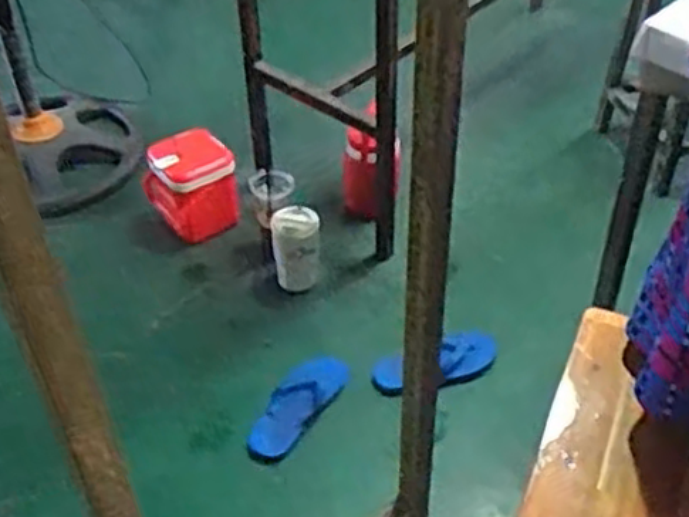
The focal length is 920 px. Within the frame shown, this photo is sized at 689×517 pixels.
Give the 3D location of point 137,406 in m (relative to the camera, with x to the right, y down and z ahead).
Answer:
(-0.384, 0.275, 1.720)

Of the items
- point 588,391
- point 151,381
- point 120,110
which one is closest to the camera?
point 588,391

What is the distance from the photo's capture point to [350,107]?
1859mm

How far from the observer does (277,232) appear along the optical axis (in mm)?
1799

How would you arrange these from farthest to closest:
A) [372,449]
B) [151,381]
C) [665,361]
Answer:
[151,381], [372,449], [665,361]

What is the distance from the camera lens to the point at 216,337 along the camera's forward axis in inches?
72.71

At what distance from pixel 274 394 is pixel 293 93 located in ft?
2.016

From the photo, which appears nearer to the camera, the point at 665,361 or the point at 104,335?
the point at 665,361

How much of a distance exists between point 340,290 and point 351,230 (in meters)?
0.135

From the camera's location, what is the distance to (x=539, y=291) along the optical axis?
2241mm

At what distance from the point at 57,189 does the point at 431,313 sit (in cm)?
147.5

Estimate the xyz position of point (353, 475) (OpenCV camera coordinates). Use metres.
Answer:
(0.015, 0.368, 1.565)

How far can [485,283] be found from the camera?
226.0 cm

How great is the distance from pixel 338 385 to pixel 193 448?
0.915ft

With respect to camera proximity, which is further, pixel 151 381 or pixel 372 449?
pixel 151 381

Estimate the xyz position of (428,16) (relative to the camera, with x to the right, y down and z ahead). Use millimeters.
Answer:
(66, -190, 718)

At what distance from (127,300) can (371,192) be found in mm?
557

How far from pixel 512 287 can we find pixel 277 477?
905 mm

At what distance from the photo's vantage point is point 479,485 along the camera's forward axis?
1559mm

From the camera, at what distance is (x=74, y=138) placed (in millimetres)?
2180

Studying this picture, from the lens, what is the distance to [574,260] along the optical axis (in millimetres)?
2212

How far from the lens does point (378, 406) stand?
1634 millimetres

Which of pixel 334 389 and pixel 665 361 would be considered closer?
pixel 665 361
